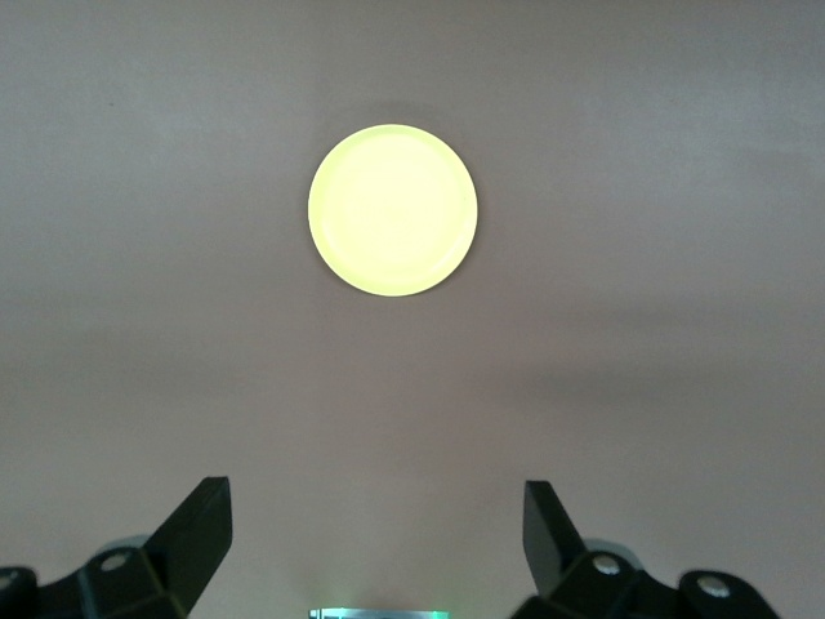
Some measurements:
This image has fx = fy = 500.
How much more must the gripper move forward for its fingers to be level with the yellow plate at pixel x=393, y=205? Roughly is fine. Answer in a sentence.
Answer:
Measured along the approach axis, the fingertips are short of the yellow plate at pixel x=393, y=205 by 0.41 m.
